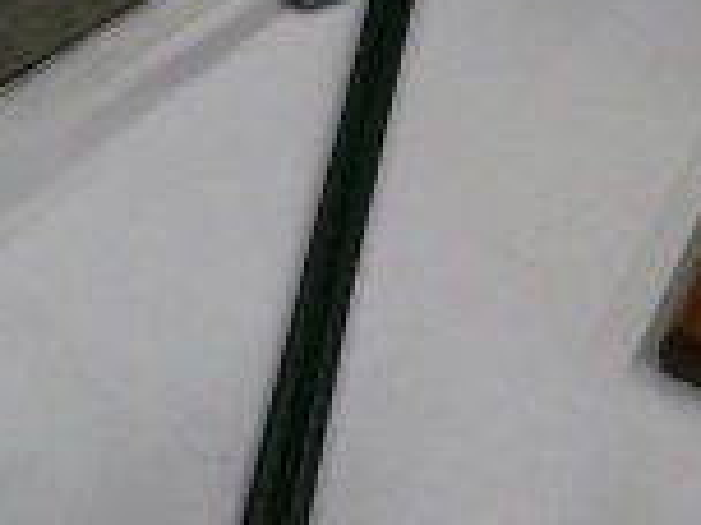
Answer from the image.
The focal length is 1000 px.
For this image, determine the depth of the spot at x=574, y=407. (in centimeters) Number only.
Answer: 18
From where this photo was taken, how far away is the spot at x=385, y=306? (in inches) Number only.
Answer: 8
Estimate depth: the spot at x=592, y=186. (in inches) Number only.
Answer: 9
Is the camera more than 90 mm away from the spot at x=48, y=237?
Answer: Yes.
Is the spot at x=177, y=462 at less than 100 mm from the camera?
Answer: No.
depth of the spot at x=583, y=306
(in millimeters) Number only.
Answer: 199
